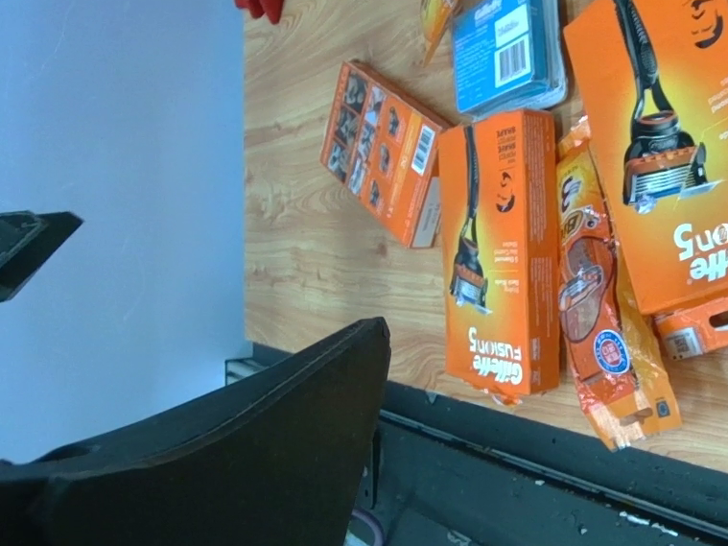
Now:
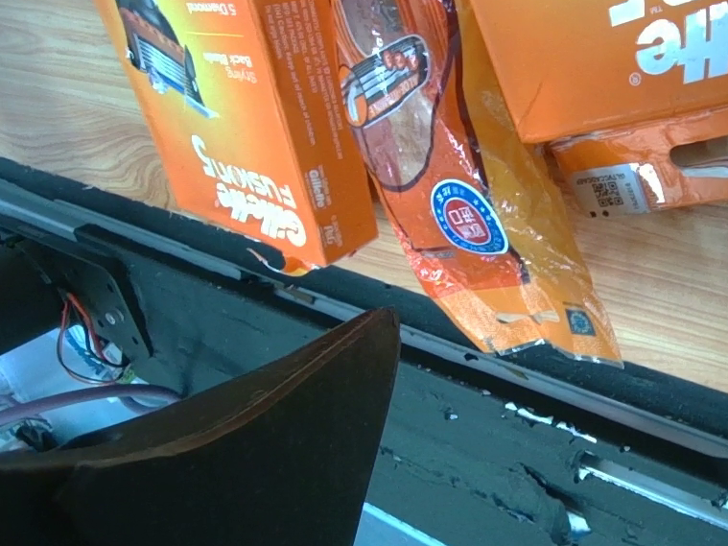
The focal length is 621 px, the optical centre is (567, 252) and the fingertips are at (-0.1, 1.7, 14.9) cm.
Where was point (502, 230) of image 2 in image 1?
[627, 353]
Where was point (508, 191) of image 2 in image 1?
[632, 334]
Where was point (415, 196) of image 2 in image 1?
[586, 343]
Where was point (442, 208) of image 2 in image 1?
[599, 347]
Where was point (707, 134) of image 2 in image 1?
[723, 309]
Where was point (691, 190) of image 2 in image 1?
[719, 338]
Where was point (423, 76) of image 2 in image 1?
[598, 283]
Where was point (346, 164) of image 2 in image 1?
[550, 339]
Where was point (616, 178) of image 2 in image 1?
[685, 336]
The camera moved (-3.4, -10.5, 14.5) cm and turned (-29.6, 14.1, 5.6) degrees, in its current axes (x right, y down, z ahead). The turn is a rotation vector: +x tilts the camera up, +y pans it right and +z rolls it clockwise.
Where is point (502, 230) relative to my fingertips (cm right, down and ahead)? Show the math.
Match in image 1: (627, 353)
Lens distortion: small
Corrected for the turn = (627, 353) rotated by (29.6, -14.1, -5.6) degrees = (462, 21)
Disparity in y = 21 - 230 = -209 px
Pixels from centre = 21 - 252 = -231 px
Depth = (focal length × move down - pixels from centre × move ahead) / disparity = (621 × (-10.5) - (-231) × 14.5) / (-209) = (-6520.5 - (-3349.5)) / (-209) = -3171 / (-209) = 15.2 cm
Right of the camera = (x - centre x) × depth / focal length = (502 - 567) × 15.2 / 621 = -1.6 cm
Down from the camera = (y - centre y) × depth / focal length = (230 - 252) × 15.2 / 621 = -0.5 cm
Offset = (right, down, depth) - fingertips = (-1.6, -0.5, 15.2) - (-0.1, 1.7, 14.9) = (-1.5, -2.2, 0.3) cm
Is that point where the fingertips would close? no
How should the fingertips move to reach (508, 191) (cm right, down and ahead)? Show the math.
Match in image 1: (632, 334)
Lens distortion: small
Corrected for the turn = (632, 334) rotated by (29.6, -14.1, -5.6) degrees = (465, -1)
Disparity in y = -1 - 191 = -192 px
Pixels from centre = -1 - 252 = -253 px
Depth = (focal length × move down - pixels from centre × move ahead) / disparity = (621 × (-10.5) - (-253) × 14.5) / (-192) = (-6520.5 - (-3668.5)) / (-192) = -2852 / (-192) = 14.9 cm
Right of the camera = (x - centre x) × depth / focal length = (508 - 567) × 14.9 / 621 = -1.4 cm
Down from the camera = (y - centre y) × depth / focal length = (191 - 252) × 14.9 / 621 = -1.5 cm
Offset = (right, down, depth) - fingertips = (-1.4, -1.5, 14.9) - (-0.1, 1.7, 14.9) = (-1.3, -3.2, 0.0) cm
Is that point where the fingertips would close? no
